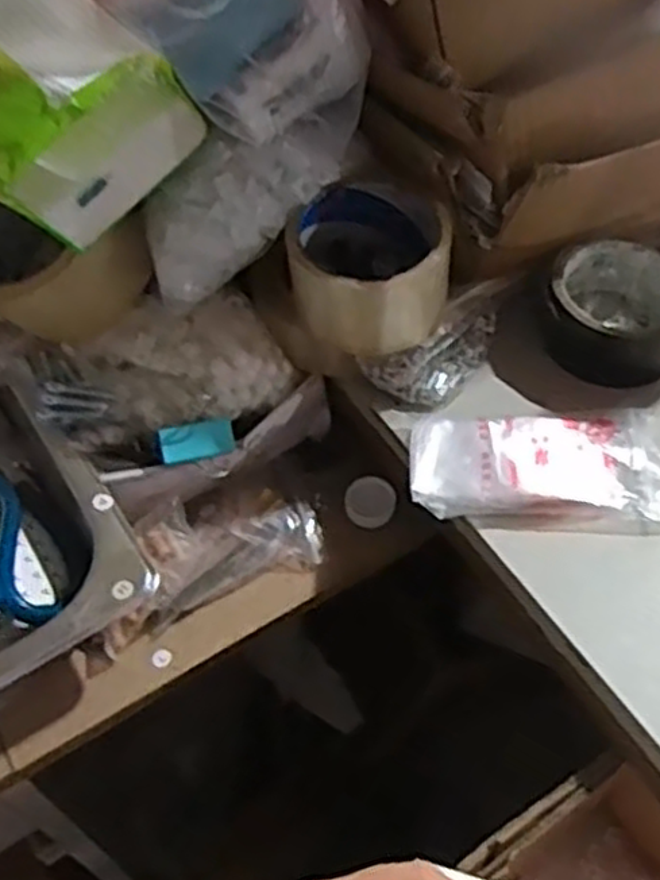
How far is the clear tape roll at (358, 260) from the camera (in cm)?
50.0
